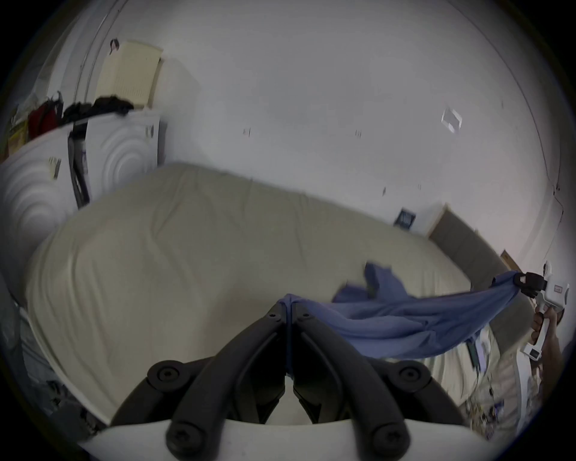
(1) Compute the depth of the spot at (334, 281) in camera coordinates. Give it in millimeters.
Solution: 456mm.
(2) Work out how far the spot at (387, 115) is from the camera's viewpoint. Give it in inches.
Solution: 31in.
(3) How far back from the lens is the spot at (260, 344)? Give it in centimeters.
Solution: 7cm.
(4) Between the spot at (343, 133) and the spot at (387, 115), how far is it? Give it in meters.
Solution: 0.33m.
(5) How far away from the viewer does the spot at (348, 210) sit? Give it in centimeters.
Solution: 100cm.
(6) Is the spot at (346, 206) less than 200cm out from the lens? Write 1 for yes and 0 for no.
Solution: 1
